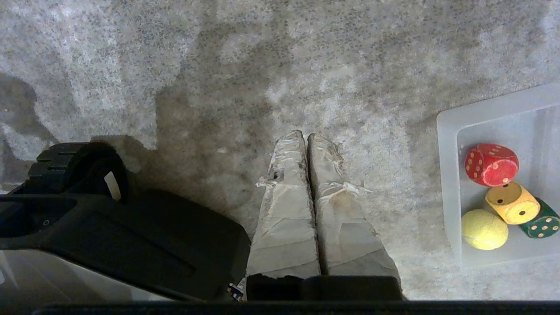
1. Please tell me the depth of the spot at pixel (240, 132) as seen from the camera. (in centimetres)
44.1 centimetres
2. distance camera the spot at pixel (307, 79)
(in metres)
0.396 metres
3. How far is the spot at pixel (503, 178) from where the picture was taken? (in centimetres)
41.5 centimetres
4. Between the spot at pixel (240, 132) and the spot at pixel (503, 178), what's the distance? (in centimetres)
40.0 centimetres
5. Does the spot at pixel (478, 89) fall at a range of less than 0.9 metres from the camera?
yes
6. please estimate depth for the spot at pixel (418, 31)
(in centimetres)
36.0 centimetres
